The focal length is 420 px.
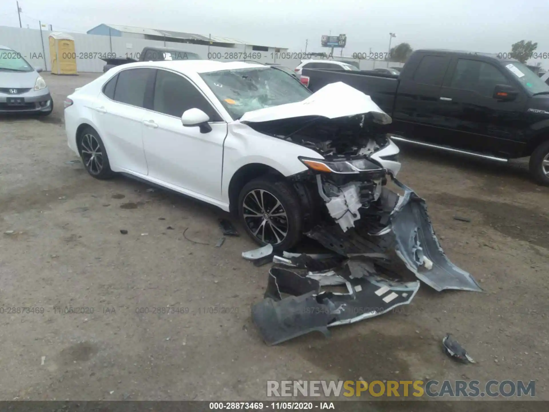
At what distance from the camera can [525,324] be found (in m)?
3.36

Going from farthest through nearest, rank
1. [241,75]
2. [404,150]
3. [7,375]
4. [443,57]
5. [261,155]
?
[404,150] → [443,57] → [241,75] → [261,155] → [7,375]

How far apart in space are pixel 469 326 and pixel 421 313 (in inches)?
14.2

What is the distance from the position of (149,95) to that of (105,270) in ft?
7.41

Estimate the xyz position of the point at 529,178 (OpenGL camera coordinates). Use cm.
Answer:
(450, 49, -739)

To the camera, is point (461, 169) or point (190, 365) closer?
point (190, 365)

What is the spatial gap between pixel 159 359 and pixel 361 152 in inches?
105

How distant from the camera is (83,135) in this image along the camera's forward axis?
237 inches

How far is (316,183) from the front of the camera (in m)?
3.89

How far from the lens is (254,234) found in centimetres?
436

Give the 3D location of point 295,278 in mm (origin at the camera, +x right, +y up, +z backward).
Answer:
(176, -598, -3471)

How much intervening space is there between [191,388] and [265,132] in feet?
7.81

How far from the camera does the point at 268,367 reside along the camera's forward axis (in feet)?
9.25

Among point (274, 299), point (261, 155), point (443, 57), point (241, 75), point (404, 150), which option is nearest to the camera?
point (274, 299)

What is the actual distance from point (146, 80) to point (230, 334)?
135 inches

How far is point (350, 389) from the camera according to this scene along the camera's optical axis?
2.67m

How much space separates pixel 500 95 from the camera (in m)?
6.85

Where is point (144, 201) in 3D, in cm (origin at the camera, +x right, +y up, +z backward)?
(-171, 6, -553)

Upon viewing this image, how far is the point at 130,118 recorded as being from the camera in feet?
17.0

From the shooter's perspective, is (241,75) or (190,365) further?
(241,75)

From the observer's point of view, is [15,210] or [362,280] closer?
[362,280]

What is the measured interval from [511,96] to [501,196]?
1.71m

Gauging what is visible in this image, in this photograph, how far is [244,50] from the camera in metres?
38.3
